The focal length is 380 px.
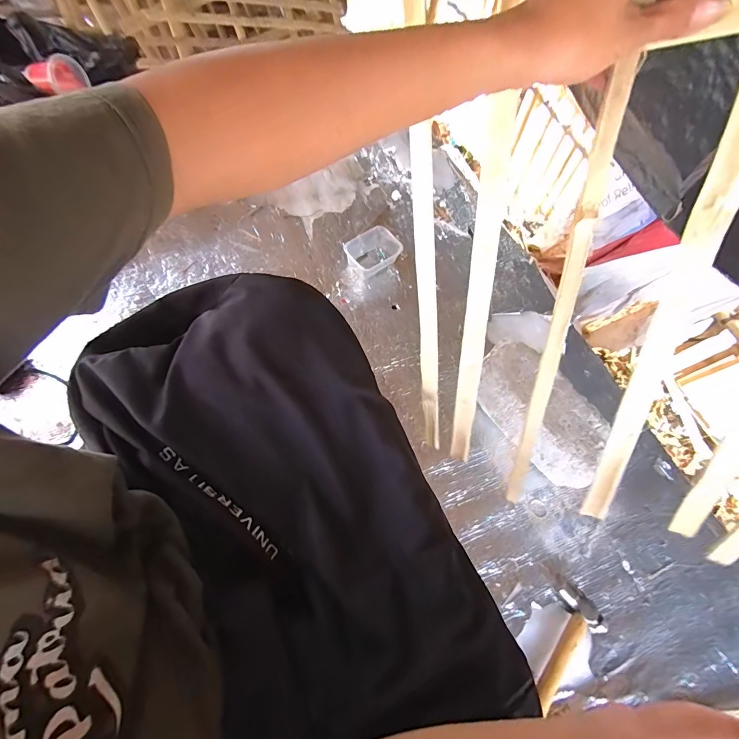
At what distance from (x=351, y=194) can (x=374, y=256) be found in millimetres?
178

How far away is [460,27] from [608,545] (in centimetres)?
68.9

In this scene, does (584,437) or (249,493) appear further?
(584,437)

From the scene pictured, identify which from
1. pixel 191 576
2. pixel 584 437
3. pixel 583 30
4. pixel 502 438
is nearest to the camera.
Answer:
pixel 583 30

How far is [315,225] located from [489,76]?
623 millimetres

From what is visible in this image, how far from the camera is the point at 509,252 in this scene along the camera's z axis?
2.789 feet

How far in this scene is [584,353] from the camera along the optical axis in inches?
28.67

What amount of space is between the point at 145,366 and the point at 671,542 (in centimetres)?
80.6

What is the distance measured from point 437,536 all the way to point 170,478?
0.996ft

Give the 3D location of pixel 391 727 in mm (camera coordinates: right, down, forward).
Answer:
(18, 298, 314)

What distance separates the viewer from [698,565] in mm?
585

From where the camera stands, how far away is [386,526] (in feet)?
1.378

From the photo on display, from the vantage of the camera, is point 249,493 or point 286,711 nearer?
point 286,711

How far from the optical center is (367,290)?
76.5 centimetres

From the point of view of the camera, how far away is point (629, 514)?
0.613 metres

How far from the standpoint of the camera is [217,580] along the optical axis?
38.4cm

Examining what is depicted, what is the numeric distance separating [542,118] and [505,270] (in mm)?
1042

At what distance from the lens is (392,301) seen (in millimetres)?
764

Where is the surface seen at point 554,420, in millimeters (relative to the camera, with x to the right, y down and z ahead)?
(282, 78, 574)

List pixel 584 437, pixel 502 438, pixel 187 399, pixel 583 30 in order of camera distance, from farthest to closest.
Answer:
pixel 502 438 > pixel 584 437 > pixel 187 399 > pixel 583 30

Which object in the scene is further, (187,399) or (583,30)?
(187,399)

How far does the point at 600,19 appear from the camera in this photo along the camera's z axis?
23.7cm

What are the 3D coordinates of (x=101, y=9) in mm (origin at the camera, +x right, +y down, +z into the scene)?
(-663, -890, 931)
